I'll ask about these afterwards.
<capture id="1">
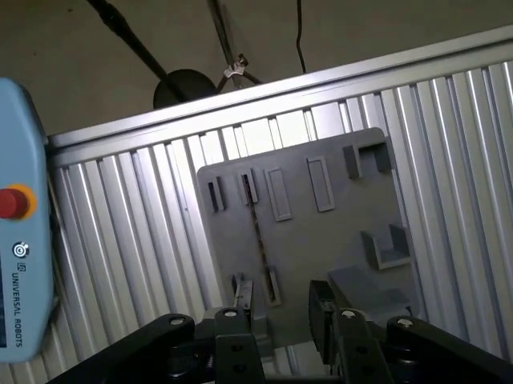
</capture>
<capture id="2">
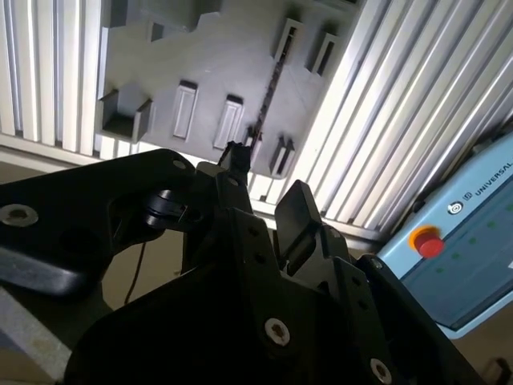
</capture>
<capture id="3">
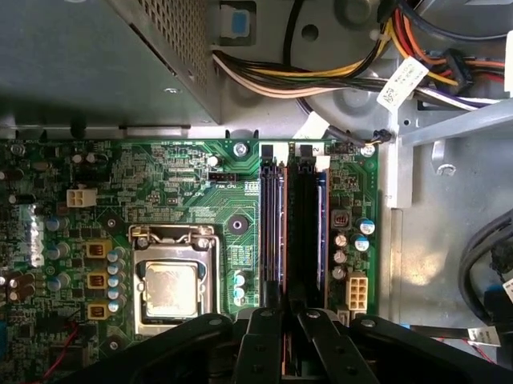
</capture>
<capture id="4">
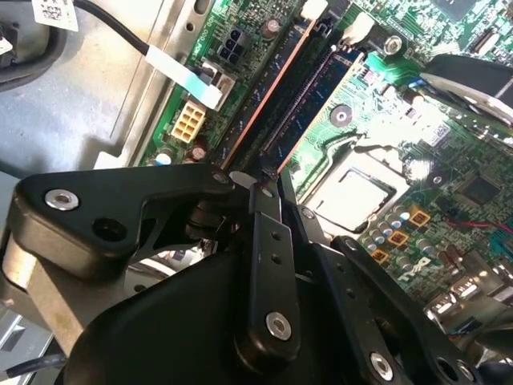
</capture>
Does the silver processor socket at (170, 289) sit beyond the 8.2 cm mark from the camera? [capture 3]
yes
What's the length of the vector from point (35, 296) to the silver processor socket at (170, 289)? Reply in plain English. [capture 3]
It comes to 8.6 cm.
